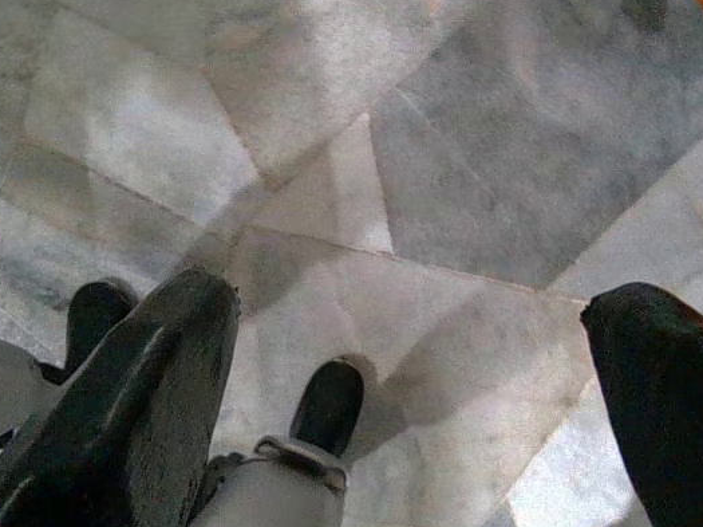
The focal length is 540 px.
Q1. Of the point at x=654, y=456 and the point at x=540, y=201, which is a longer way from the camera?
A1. point at x=540, y=201

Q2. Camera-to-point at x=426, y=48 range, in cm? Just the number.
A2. 64.6

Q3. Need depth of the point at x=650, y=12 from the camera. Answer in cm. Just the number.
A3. 65.2

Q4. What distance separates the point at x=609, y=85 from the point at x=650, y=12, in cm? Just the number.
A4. 10.0

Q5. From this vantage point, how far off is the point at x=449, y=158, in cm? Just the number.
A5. 64.7

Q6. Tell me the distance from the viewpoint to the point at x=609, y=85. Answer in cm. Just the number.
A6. 65.4

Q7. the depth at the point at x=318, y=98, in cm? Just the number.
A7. 64.4

